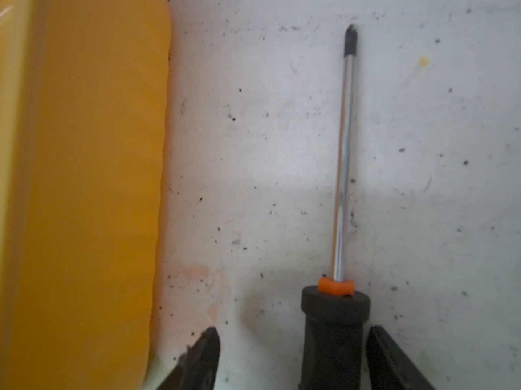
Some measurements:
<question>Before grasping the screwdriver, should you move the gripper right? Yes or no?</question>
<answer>yes</answer>
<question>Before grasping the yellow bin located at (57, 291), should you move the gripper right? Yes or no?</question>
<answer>no</answer>
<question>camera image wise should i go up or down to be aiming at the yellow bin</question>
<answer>up</answer>
